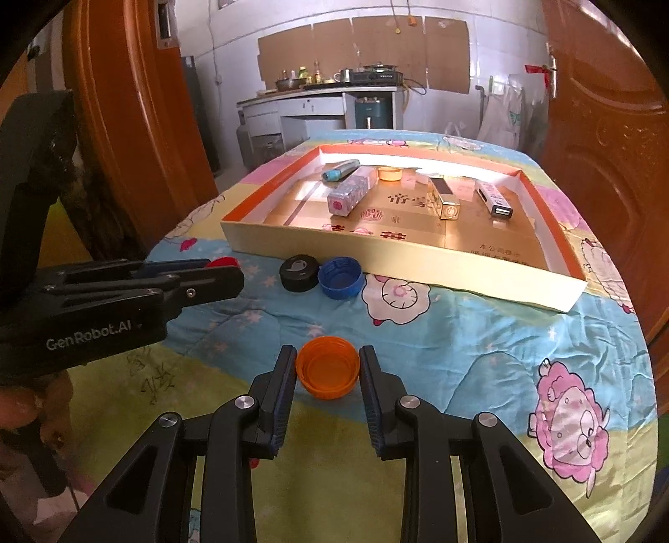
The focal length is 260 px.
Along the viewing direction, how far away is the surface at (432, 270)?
16.1 cm.

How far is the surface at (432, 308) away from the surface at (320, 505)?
13.1 cm.

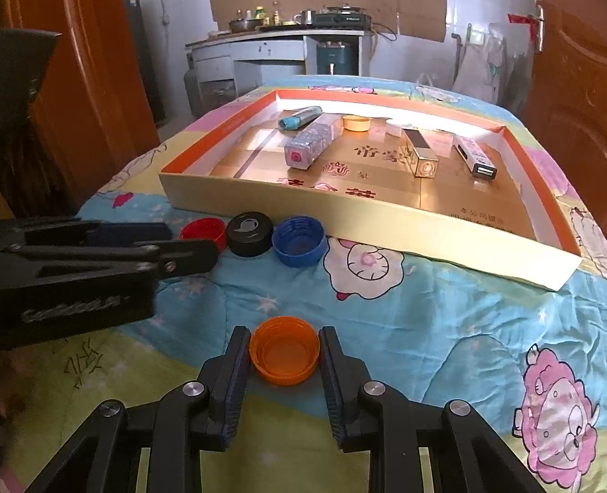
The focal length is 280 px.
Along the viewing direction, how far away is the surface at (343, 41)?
136.4 cm.

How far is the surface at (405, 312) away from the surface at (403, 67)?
206.4 cm.

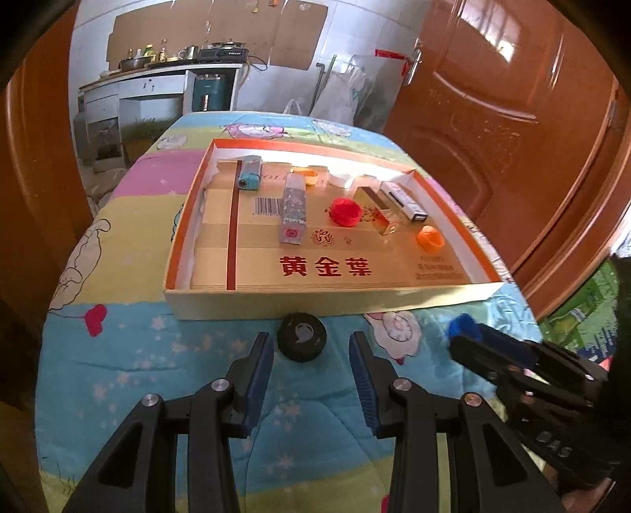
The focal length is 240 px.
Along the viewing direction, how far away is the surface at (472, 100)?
47.8 cm.

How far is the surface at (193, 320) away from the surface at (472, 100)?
87.8 cm.

